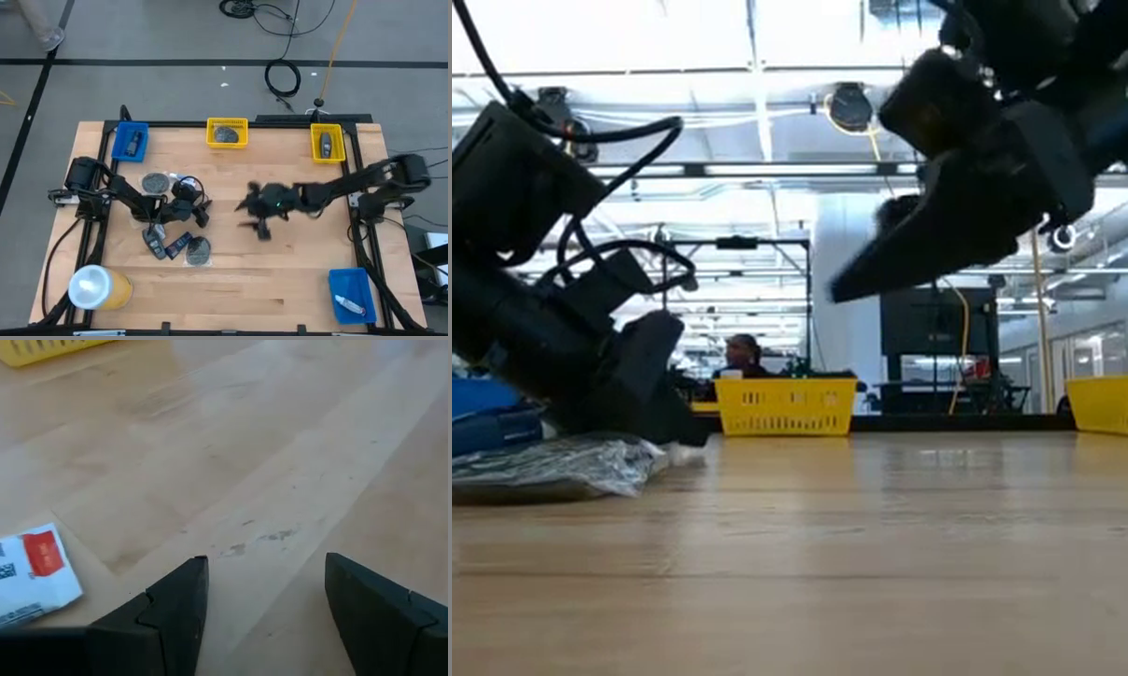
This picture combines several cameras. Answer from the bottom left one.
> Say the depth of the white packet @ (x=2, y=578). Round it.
Maybe 10 cm.
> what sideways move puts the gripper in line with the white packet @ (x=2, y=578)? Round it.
That's 9 cm left.
